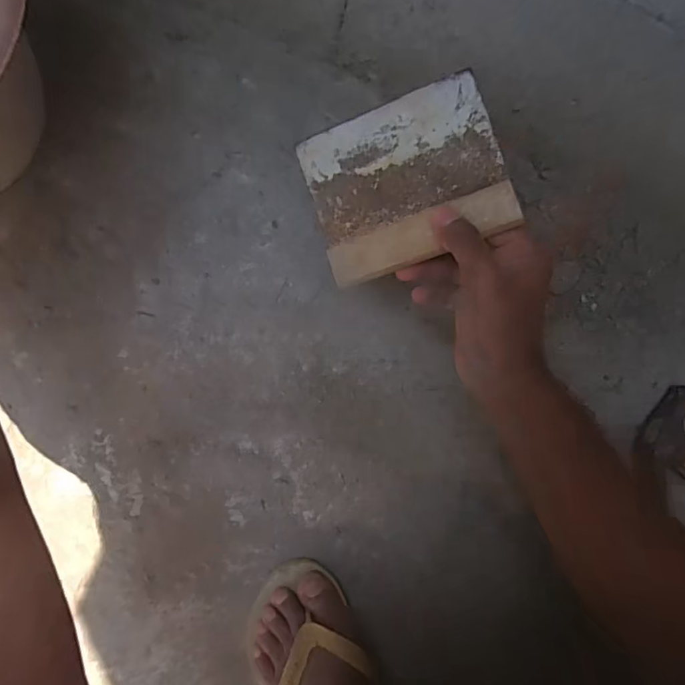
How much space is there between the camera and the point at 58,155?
1.489 feet

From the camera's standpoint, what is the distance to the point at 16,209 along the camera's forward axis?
0.46m

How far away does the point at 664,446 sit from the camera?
0.52m

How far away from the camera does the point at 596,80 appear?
371 millimetres

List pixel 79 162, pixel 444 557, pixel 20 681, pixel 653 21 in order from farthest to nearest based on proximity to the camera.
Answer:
pixel 444 557 > pixel 79 162 > pixel 653 21 > pixel 20 681

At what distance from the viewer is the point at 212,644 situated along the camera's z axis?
0.48m

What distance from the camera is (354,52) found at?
451 millimetres

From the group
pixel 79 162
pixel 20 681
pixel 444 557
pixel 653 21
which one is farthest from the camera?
pixel 444 557

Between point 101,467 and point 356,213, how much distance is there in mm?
325

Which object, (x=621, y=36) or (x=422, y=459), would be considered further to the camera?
(x=422, y=459)

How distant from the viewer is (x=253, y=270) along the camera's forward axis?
49.0cm

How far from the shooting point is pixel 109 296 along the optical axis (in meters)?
0.47

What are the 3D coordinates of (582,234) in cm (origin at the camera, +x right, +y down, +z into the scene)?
(24.0, -10.8, 51.3)

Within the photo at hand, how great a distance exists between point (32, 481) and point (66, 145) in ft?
0.98

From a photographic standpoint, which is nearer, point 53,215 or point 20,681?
point 20,681

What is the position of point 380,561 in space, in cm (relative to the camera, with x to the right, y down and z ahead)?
(3.7, 21.3, 50.1)

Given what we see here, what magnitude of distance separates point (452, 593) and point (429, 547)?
4.7 centimetres

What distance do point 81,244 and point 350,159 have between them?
10.47 inches

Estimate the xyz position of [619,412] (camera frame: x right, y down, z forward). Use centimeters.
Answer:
(29.4, 7.4, 54.6)

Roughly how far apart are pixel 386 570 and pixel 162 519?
218 mm

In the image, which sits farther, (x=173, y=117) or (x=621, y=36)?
(x=173, y=117)

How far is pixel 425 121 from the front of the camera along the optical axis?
345mm

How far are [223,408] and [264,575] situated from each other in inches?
6.40
